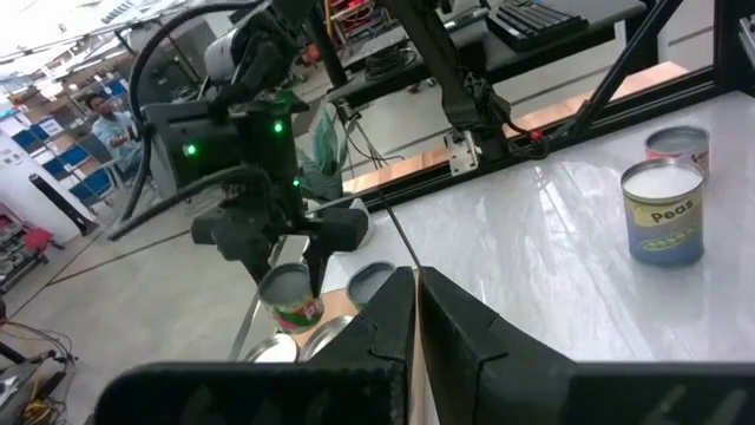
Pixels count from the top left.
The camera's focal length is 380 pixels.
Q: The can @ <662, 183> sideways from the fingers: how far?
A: 26.2cm right
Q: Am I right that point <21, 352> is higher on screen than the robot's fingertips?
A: no
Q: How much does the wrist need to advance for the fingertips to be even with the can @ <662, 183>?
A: 26.0cm
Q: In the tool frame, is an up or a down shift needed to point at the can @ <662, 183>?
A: down
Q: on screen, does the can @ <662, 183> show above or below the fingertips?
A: above
